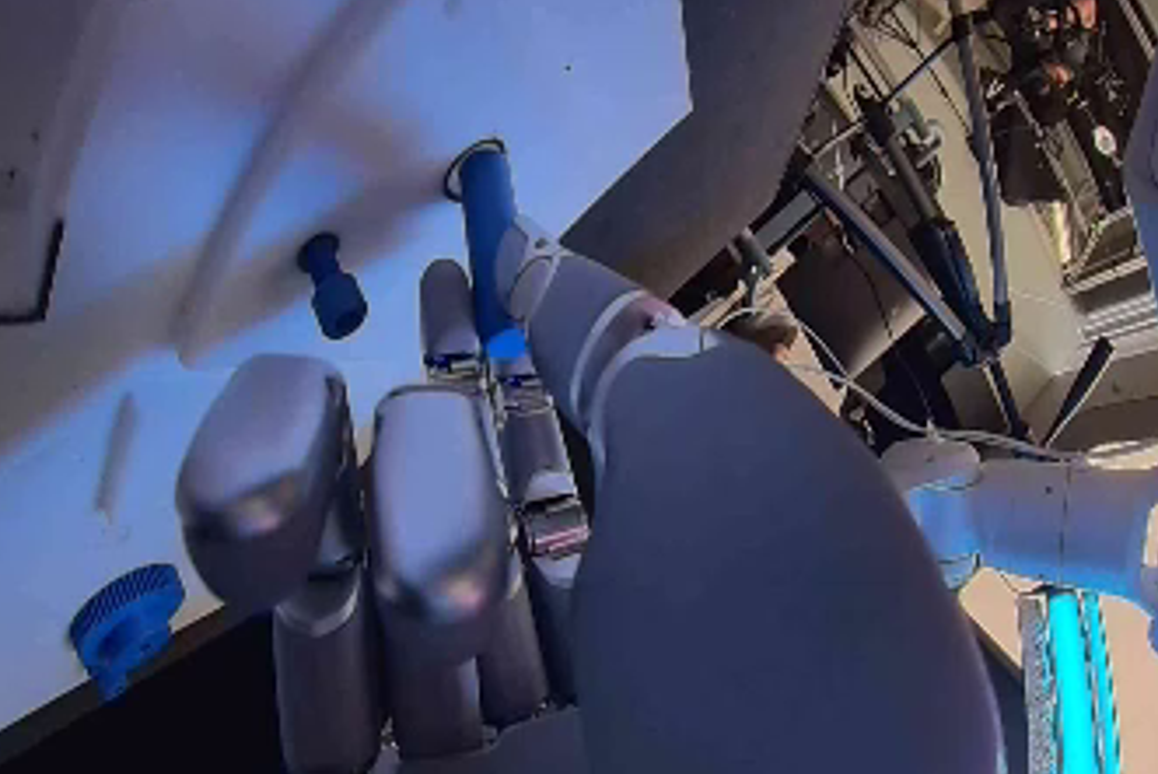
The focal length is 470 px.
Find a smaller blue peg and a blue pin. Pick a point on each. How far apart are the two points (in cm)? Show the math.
Smaller blue peg: pixel (330, 281), depth ≈ 10.3 cm
Blue pin: pixel (488, 225), depth ≈ 12.2 cm
Gap in the image plane ≈ 4.0 cm
Depth gap = 12.2 − 10.3 = 1.9 cm
Total distance = √(gap in the image plane² + depth gap²) = √(4.0² + 1.9²) = 4.4 cm
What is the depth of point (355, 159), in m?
0.096
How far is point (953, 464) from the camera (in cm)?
39.6
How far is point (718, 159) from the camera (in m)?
0.321
